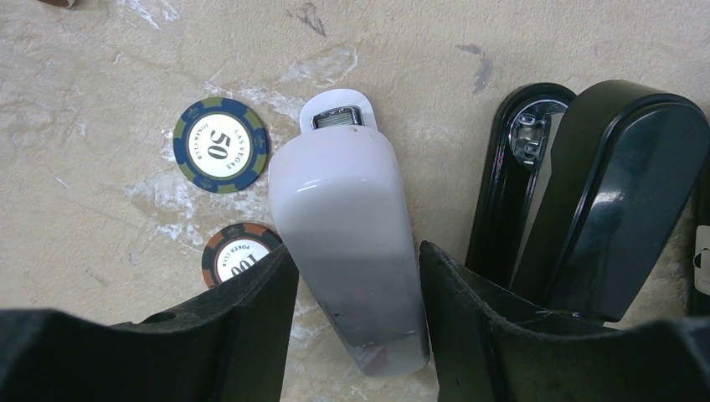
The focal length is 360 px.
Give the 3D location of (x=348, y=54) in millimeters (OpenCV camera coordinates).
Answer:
(-5, -61, 146)

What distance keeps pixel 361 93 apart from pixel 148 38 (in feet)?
0.29

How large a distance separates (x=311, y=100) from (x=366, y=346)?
0.307ft

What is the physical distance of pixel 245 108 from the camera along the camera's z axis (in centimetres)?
14.8

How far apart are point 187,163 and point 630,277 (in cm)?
16.1

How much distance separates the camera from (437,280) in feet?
0.35

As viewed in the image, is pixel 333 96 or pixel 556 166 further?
pixel 333 96

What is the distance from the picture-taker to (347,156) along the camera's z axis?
70 mm

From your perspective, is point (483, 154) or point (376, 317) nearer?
point (376, 317)

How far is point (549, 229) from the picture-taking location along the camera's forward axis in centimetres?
10.4

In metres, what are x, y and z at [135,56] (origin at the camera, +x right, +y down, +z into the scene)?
(-0.093, -0.061, 0.147)

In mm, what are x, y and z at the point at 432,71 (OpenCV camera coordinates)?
(29, -55, 147)

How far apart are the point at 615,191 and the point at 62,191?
8.09 inches

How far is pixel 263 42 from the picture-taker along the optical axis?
0.478 ft

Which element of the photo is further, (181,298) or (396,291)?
(181,298)

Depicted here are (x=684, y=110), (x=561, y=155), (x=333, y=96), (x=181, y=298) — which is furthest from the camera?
(x=181, y=298)

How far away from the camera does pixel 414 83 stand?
14.8cm

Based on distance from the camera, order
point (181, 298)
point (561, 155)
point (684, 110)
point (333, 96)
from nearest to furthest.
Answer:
point (684, 110) < point (561, 155) < point (333, 96) < point (181, 298)

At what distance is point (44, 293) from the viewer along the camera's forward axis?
165 mm

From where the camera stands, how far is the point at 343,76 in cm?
14.8

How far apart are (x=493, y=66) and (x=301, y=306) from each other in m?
0.13

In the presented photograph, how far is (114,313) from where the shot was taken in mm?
167

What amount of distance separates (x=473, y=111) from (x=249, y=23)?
9.7cm
